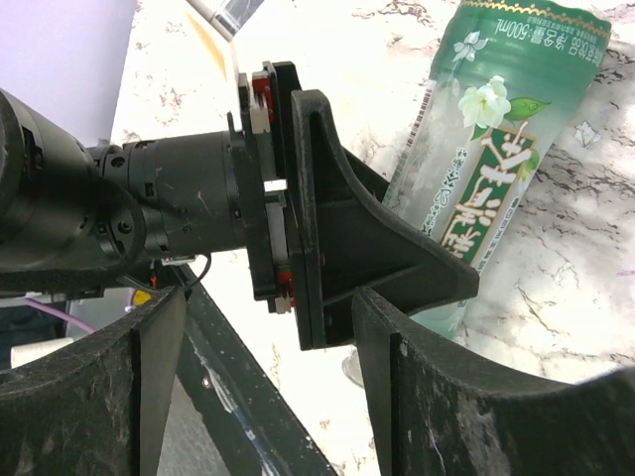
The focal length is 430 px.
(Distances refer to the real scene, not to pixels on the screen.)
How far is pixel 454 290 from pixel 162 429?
128 millimetres

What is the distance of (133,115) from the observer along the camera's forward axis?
59.8 centimetres

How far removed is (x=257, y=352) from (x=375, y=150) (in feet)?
0.699

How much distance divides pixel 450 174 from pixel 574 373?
119 millimetres

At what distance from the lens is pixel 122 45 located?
64.3 centimetres

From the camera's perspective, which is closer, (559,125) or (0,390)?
(0,390)

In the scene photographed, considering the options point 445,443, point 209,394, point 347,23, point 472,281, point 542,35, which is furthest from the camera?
point 209,394

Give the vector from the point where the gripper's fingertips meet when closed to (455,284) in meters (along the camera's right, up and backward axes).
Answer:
(0.076, 0.000, -0.039)

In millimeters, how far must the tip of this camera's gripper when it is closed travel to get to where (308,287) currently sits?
18

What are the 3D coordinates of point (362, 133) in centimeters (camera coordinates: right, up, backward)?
(3.1, 7.3, -30.2)

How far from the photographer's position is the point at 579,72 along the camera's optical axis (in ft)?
0.531

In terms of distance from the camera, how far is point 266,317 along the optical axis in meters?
0.381

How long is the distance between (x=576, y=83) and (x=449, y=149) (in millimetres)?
49

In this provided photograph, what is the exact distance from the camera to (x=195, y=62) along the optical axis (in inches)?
18.51

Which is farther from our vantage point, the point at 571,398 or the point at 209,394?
the point at 209,394

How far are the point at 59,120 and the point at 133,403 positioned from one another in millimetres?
699

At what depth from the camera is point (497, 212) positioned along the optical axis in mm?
181

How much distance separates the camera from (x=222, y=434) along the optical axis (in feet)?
1.417

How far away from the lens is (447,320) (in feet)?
0.712

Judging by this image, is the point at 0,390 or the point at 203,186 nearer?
the point at 0,390

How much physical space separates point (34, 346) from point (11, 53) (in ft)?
1.792

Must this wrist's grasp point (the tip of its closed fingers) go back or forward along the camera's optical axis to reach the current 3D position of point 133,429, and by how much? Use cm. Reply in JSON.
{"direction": "back", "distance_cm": 5.3}

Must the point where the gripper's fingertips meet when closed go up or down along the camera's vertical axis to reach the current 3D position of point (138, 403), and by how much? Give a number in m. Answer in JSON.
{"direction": "down", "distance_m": 0.020}

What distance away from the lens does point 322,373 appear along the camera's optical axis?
1.088 feet

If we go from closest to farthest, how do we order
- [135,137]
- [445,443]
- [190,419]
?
1. [445,443]
2. [190,419]
3. [135,137]

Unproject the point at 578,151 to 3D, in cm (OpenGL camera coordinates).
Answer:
(12.2, 4.1, -21.0)

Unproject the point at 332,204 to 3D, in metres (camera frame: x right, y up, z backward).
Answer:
(0.005, 0.012, -0.153)
